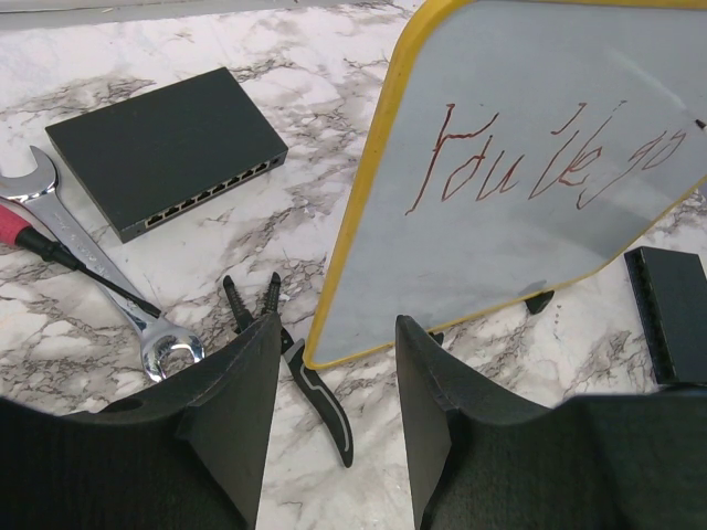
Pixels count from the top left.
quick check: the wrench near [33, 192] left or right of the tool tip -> Should be left.
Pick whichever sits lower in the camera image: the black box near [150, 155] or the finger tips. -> The finger tips are lower in the camera image.
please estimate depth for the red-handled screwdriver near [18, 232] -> I'd estimate 29.7 centimeters.
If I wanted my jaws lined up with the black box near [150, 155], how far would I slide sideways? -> 15.8 centimeters left or so.
